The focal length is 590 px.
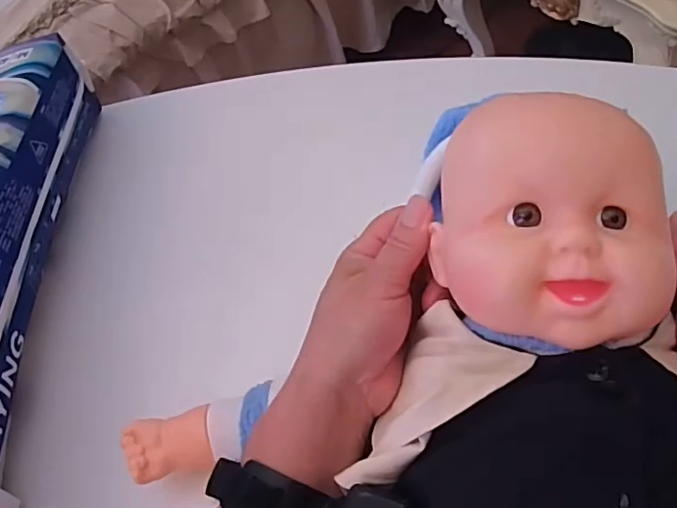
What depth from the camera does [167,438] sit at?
0.30 metres

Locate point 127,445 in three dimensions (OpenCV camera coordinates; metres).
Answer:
(-0.119, 0.101, 0.303)

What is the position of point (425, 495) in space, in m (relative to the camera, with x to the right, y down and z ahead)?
(0.037, 0.102, 0.235)

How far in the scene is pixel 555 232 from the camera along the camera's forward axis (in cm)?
21.8

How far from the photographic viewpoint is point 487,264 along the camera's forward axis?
0.761 feet

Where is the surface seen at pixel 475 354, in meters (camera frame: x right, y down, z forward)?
(0.061, 0.044, 0.254)

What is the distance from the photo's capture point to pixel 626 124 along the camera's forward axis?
0.24 m

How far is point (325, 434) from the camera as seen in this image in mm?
256

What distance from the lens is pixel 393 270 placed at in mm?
278

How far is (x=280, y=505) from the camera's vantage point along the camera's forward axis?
23.9 centimetres

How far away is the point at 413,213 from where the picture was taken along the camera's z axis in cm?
29.0

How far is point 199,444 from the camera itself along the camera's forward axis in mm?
295
